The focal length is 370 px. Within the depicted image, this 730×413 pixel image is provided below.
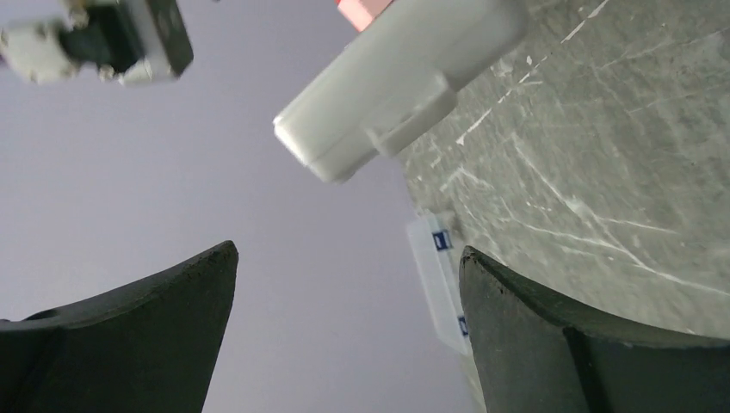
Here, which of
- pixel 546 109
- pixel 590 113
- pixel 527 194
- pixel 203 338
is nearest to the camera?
pixel 203 338

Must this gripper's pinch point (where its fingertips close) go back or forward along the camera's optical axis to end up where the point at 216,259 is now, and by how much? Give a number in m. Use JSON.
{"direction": "back", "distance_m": 0.024}

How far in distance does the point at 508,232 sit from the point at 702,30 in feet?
0.823

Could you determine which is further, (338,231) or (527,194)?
(338,231)

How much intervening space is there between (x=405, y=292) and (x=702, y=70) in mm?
580

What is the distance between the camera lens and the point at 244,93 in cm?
72.1

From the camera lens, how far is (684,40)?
0.601ft

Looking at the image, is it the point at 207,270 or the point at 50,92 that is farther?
the point at 50,92

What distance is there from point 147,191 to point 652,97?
71.0cm

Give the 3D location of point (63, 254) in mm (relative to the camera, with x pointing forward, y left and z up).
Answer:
(615, 503, -76)

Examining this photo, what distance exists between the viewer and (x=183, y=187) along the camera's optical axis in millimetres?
671

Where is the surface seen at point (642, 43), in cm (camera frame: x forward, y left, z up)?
(20.4, -15.4, 9.2)

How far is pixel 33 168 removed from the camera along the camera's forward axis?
24.54 inches

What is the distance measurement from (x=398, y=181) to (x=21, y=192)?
653mm

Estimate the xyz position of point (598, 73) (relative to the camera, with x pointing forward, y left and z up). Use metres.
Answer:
(0.236, -0.151, 0.087)

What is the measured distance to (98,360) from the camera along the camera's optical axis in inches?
2.76

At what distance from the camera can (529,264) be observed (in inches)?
14.69

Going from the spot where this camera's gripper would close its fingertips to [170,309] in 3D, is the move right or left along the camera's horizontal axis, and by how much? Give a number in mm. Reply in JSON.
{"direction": "left", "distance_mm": 44}

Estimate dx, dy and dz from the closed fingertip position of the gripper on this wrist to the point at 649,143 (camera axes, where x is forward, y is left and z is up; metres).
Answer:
(0.065, -0.173, 0.056)

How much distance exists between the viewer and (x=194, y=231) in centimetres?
66.2

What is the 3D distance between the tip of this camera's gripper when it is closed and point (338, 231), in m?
0.558

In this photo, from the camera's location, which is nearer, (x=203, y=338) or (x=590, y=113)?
(x=203, y=338)

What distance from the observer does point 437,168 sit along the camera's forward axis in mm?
554

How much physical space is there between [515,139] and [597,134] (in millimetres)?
98

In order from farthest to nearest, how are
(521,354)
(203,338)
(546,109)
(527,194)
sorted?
(527,194) > (546,109) > (203,338) > (521,354)

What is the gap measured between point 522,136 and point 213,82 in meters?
0.605

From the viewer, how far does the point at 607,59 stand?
227 mm
